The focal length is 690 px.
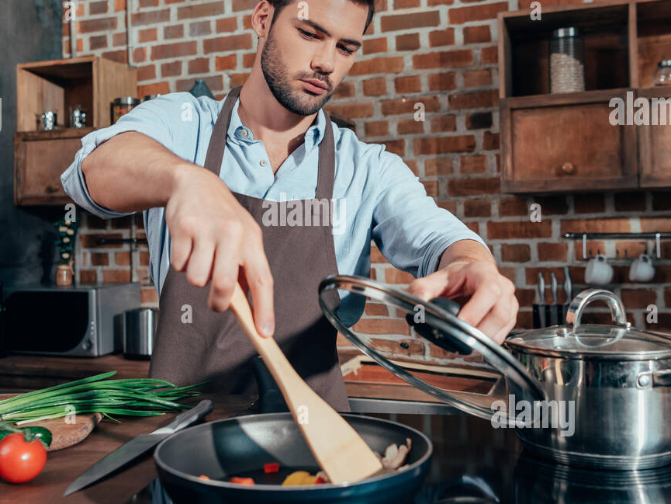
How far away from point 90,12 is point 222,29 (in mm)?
740

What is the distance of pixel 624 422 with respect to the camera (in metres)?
0.87

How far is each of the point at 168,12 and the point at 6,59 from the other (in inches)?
30.1

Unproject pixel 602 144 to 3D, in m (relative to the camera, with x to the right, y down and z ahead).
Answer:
(0.91, -0.37, 2.40)

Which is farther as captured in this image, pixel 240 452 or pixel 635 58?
pixel 635 58

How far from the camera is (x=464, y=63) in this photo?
282 cm

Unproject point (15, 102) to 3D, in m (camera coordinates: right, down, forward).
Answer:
(-1.48, -0.69, 3.12)

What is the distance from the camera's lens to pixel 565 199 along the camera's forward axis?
2706 millimetres

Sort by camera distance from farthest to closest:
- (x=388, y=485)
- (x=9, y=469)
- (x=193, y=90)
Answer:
(x=193, y=90) → (x=9, y=469) → (x=388, y=485)

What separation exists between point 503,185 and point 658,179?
50 centimetres

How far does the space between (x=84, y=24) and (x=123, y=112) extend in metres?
0.66

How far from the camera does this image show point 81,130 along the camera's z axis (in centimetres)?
288

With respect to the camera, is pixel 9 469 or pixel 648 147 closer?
pixel 9 469

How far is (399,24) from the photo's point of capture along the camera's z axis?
114 inches

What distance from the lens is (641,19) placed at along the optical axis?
8.46 feet

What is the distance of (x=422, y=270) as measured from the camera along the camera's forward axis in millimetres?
1533

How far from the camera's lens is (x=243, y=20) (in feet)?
10.1

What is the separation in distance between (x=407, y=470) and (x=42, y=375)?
7.77 ft

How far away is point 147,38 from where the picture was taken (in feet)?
10.6

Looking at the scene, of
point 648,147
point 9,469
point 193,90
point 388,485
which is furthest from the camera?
point 193,90

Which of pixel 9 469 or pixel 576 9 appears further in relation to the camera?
pixel 576 9

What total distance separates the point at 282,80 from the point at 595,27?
60.8 inches

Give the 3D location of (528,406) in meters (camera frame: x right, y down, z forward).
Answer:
(0.26, 0.21, 0.94)
